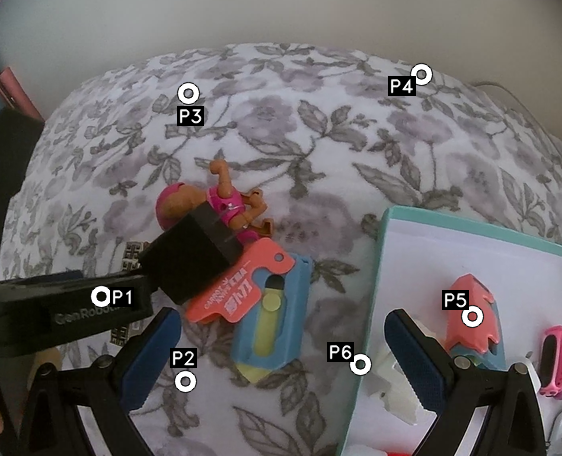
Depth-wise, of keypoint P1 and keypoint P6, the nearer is keypoint P1.
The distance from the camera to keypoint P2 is 5 inches.
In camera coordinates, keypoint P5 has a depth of 3 inches.
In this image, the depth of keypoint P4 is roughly 10 inches.
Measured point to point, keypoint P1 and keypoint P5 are 7 inches apart.
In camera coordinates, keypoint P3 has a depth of 10 inches.
